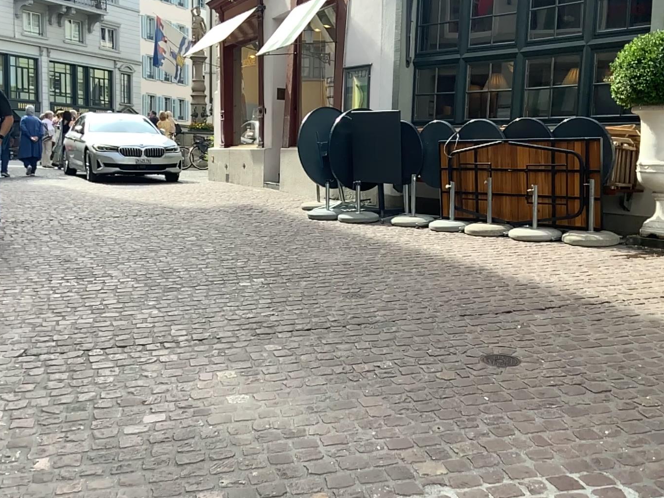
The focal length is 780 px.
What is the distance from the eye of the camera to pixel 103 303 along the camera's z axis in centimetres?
491

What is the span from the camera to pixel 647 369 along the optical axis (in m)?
3.54

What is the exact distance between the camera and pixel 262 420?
3.08 metres

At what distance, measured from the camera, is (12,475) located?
2.66m

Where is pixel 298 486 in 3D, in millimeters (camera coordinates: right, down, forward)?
(-110, 778, 2554)

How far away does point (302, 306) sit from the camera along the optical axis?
473 cm

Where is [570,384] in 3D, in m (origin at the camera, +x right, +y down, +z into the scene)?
(1.03, 0.58, 3.38)

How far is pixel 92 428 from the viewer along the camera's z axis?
304 centimetres

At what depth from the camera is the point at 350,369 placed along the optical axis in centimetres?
363

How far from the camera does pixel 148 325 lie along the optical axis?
442 cm

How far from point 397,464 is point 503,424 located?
1.75ft

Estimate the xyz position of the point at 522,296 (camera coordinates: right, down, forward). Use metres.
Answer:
(1.19, 0.29, 4.90)

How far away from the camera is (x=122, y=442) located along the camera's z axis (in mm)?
2906
